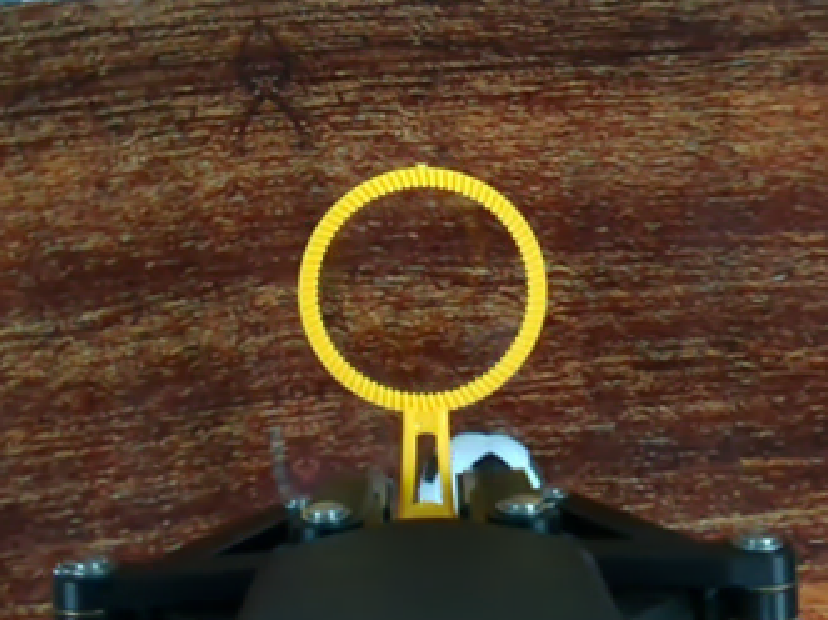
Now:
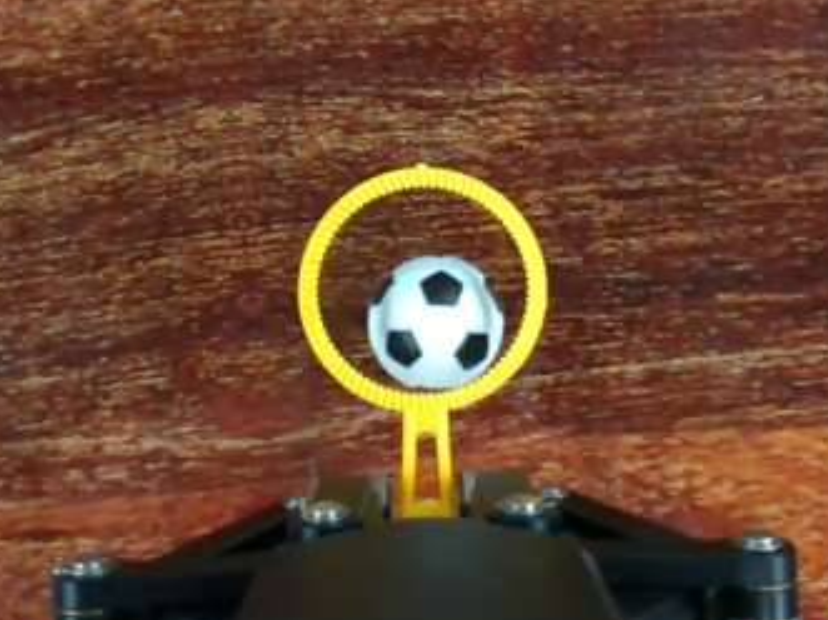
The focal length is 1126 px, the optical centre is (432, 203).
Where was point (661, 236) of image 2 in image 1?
[689, 404]
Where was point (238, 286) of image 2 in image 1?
[294, 452]
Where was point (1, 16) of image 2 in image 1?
[74, 202]
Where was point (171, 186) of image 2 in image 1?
[231, 359]
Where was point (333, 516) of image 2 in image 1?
on the gripper
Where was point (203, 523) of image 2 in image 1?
out of view
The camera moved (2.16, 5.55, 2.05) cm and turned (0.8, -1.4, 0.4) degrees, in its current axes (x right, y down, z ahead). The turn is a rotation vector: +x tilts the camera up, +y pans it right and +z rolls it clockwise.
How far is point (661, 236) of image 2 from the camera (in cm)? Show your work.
In image 1: (689, 404)
Lens distortion: small
Corrected for the turn = (689, 404) rotated by (-0.8, 1.4, -0.4) degrees = (720, 420)
Parallax in y = 420 − 236 = 184 px
Pixels from centre = 420 − 203 = 217 px
Depth = (focal length × move down − pixels from centre × move ahead) / parallax = (1126 × 5.55 − 217 × 2.05) / 184 = (6249.3 − 444.85) / 184 = 5804.45 / 184 = 31.5 cm
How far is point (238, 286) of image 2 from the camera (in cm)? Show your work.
In image 1: (294, 452)
Lens distortion: small
Corrected for the turn = (294, 452) rotated by (-0.8, 1.4, -0.4) degrees = (323, 469)
Parallax in y = 469 − 286 = 183 px
Pixels from centre = 469 − 203 = 266 px
Depth = (focal length × move down − pixels from centre × move ahead) / parallax = (1126 × 5.55 − 266 × 2.05) / 183 = (6249.3 − 545.3) / 183 = 5704 / 183 = 31.2 cm
